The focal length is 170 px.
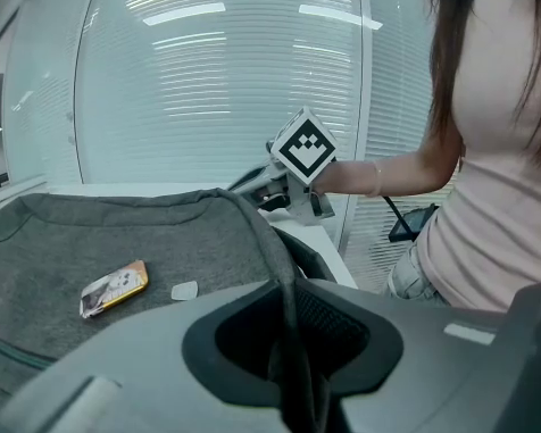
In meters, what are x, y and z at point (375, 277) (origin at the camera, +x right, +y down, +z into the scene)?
(0.535, 0.330, 0.777)

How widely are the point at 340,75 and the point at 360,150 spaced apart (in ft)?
0.846

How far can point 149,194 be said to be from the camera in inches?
17.07

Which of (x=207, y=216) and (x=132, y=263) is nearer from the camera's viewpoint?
(x=132, y=263)

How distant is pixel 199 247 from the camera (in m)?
0.170

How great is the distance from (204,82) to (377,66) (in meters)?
0.577

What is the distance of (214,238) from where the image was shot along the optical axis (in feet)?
0.580

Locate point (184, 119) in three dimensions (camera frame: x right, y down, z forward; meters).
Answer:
(-0.279, -0.300, 0.470)

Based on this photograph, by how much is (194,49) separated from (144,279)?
0.629m

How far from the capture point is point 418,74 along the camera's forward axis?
0.373 m

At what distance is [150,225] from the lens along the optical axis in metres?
0.199

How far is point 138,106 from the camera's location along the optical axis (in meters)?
0.439

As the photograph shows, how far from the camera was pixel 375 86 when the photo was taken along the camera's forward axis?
41.4cm

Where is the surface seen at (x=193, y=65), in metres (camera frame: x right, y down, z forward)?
(-0.251, -0.458, 0.395)

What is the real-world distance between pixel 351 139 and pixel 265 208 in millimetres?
428

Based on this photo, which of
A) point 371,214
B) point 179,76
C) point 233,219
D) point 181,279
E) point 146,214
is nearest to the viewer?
point 181,279

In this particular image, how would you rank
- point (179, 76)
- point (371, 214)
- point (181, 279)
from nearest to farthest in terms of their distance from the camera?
point (181, 279) < point (179, 76) < point (371, 214)

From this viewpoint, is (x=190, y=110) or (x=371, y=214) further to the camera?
(x=371, y=214)

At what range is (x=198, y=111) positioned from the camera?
1.514 ft

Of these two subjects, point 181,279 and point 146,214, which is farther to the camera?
point 146,214

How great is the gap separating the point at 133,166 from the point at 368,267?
1.085 meters

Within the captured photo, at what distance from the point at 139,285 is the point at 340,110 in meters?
0.616

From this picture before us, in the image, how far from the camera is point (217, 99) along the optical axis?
44.7 cm
